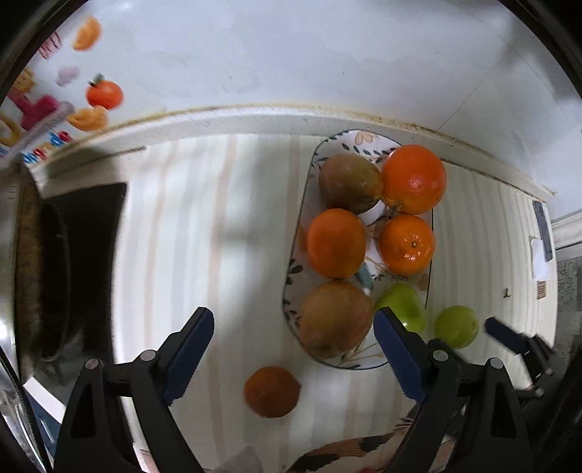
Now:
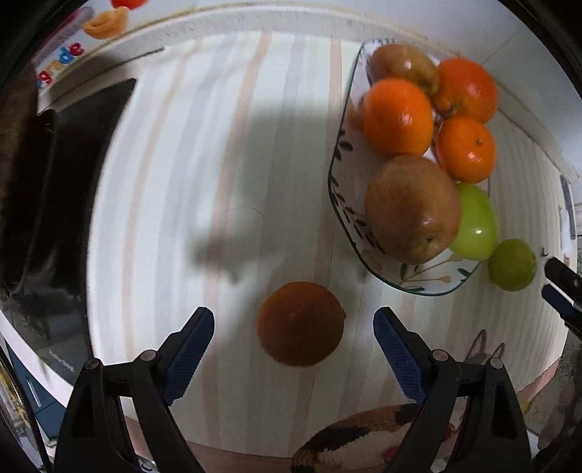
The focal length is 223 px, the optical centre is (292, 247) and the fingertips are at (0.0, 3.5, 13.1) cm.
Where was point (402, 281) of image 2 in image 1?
[341, 361]
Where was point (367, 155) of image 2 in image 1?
[313, 273]
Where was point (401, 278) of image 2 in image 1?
[342, 359]
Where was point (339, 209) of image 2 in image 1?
[292, 321]
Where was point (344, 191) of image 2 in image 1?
[296, 306]
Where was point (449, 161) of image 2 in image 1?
[388, 260]
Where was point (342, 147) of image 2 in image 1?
[293, 273]
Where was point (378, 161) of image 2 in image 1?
[321, 279]
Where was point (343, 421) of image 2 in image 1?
[316, 450]
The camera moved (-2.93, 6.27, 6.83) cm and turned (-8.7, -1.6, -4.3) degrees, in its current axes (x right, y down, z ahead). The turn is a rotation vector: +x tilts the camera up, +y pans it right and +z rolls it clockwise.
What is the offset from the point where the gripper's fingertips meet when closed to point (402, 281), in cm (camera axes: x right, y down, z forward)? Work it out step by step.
Same point in image 1: (341, 361)
Lens distortion: significant, but it mostly cancels in the depth
Corrected for the turn = (341, 361) rotated by (8.7, 1.6, 4.3) degrees = (337, 325)
Shift in x = 337 − 402 = -65 px
Pixels from centre = 337 − 292 = 45 px
Depth = (focal length × move right − pixels from centre × move ahead) ÷ shift = (223 × (-2.93) − 45 × 6.83) ÷ (-65) = (-653.39 − 307.35) ÷ (-65) = -960.74 ÷ (-65) = 14.8 cm
Right of the camera ≈ 8.0 cm
Down from the camera ≈ 2.5 cm
Offset = (right, down, depth) − fingertips = (8.0, 2.5, 14.8) − (0.0, 3.5, 13.1) = (8.0, -1.0, 1.7) cm
Would the fingertips close on that exact spot? no
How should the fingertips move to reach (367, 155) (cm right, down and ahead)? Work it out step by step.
Same point in image 1: (313, 273)
Lens distortion: too large to triangulate
Depth by eye ≈ 15.0 cm
Right of the camera ≈ 5.6 cm
Down from the camera ≈ -6.8 cm
Offset = (right, down, depth) − fingertips = (5.6, -6.8, 15.0) − (0.0, 3.5, 13.1) = (5.6, -10.3, 1.9) cm
Would the fingertips close on that exact spot? no
